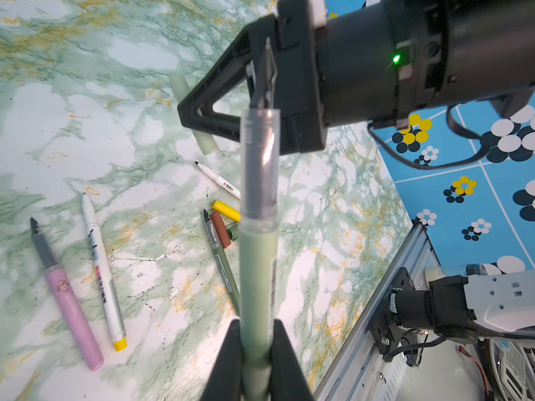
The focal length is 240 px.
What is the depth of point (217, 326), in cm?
25.6
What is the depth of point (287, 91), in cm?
11.0
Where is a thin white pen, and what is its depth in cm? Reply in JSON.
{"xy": [112, 308], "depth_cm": 19.8}
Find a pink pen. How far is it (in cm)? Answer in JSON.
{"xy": [55, 275], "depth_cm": 18.2}
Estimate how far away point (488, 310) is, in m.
0.333
